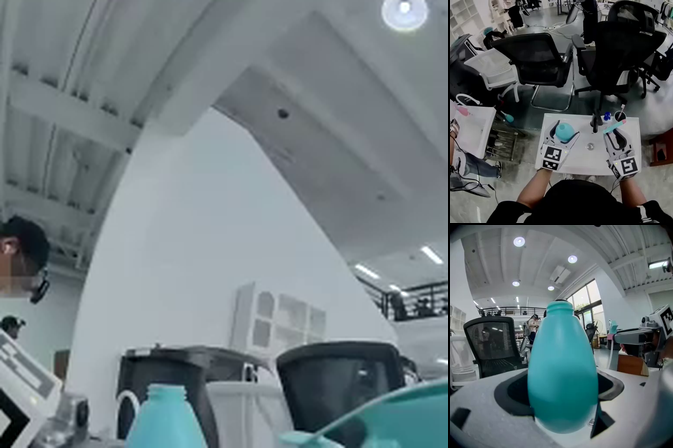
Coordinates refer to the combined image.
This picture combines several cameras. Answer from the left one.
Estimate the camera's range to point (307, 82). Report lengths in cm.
447.9 centimetres.

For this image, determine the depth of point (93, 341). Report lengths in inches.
65.0 inches.

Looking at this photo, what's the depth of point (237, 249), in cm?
323.3 centimetres.

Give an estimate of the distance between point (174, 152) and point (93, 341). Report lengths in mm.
1209 millimetres.

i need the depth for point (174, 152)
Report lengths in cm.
227.1 centimetres.

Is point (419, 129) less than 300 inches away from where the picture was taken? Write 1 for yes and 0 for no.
1

